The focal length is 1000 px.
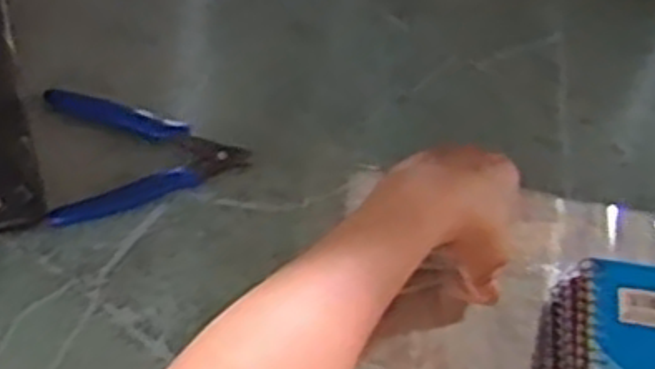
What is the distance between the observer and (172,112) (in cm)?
62.8

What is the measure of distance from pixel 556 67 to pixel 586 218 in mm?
109

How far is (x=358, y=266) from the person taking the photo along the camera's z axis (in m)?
0.451

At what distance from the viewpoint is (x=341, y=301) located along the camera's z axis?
43.7 centimetres

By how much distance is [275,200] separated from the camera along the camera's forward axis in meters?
0.610

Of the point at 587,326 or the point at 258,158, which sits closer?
the point at 587,326

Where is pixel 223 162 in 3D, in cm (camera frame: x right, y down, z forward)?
(-6.3, -1.4, 60.4)

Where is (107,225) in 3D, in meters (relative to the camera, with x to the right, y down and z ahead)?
(-0.130, 0.024, 0.583)

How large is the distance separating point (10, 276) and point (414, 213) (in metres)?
0.238

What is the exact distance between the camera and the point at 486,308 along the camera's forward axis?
0.604 m

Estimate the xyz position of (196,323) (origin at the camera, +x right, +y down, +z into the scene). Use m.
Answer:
(-0.075, 0.079, 0.571)

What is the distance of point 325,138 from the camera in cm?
63.0

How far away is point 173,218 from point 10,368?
123 millimetres

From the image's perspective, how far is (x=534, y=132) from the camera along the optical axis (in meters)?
0.654

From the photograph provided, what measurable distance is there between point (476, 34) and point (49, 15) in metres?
0.284

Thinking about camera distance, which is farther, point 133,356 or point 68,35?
point 68,35

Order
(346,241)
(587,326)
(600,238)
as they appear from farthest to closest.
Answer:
(600,238), (587,326), (346,241)

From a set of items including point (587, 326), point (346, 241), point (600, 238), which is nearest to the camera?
point (346, 241)

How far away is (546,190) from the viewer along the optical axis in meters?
0.643

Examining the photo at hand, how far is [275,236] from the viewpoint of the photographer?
595 mm

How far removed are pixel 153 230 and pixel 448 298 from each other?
0.186m

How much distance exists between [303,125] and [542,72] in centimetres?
16.6

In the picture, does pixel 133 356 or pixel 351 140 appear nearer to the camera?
pixel 133 356
